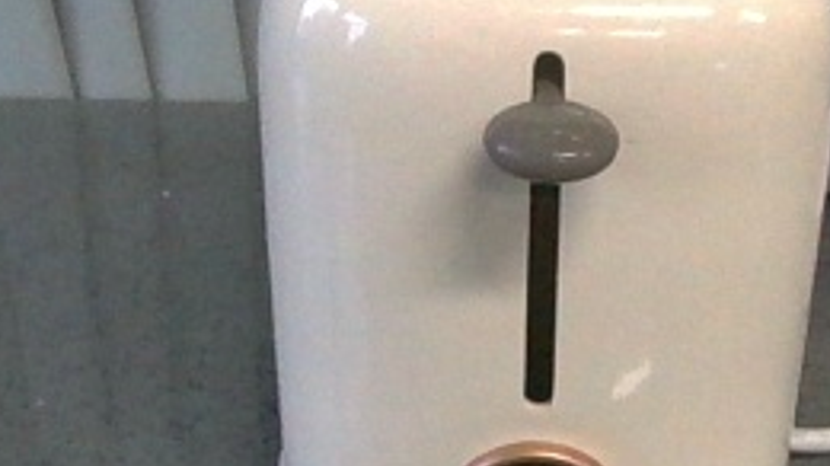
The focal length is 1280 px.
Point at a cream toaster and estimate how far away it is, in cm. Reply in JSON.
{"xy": [547, 126], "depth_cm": 21.8}
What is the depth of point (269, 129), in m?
0.262
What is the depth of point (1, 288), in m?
0.450
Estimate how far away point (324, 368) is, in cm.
27.3
